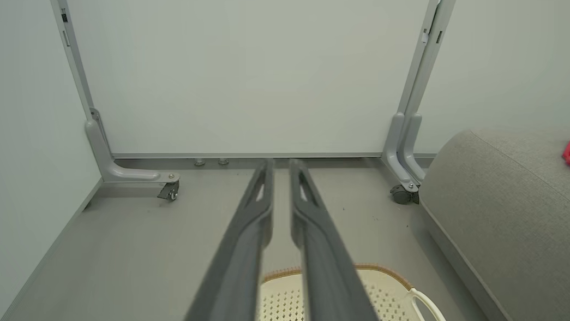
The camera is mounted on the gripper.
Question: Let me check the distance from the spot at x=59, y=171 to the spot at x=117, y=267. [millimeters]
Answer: Estimated: 255 millimeters.

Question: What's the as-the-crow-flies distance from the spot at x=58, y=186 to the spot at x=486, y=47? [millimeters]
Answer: Somewhere around 1218 millimeters.

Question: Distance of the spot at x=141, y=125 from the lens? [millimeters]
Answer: It's roughly 799 millimeters from the lens.

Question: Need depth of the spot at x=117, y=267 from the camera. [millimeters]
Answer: Roughly 611 millimeters.

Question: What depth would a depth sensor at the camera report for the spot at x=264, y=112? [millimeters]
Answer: It's roughly 836 millimeters from the lens.

